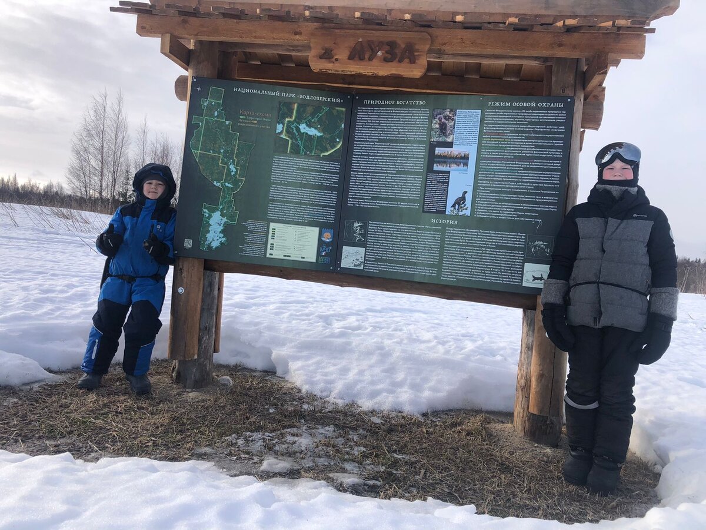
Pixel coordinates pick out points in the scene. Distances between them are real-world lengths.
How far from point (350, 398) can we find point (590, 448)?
2061 millimetres

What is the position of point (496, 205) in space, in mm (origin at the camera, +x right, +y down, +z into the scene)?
(1197, -497, 4176)

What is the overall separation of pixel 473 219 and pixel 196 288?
259 cm

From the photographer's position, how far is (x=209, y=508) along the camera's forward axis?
2.26 meters

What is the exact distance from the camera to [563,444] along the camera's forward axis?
411cm

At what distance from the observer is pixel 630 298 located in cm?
333

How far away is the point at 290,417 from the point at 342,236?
1607mm

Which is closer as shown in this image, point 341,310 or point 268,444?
point 268,444

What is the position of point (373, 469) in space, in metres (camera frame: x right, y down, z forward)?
(0.14, 1.39, 3.42)

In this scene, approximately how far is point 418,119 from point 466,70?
1.23m

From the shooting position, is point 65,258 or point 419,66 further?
point 65,258

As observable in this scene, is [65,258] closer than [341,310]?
No

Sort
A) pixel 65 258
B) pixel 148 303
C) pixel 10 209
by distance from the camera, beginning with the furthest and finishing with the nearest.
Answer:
pixel 10 209, pixel 65 258, pixel 148 303

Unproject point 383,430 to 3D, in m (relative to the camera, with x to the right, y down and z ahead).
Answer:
(0.25, 1.35, 4.09)

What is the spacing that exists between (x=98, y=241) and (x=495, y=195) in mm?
3420

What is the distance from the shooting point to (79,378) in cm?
461

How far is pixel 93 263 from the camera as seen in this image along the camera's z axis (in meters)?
10.8

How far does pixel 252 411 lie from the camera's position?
4.22m

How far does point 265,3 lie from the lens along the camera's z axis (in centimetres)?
399

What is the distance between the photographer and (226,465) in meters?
3.24

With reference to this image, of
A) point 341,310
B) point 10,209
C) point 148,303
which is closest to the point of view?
point 148,303

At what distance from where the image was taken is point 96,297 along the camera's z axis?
7113 millimetres

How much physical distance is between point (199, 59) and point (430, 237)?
268 centimetres
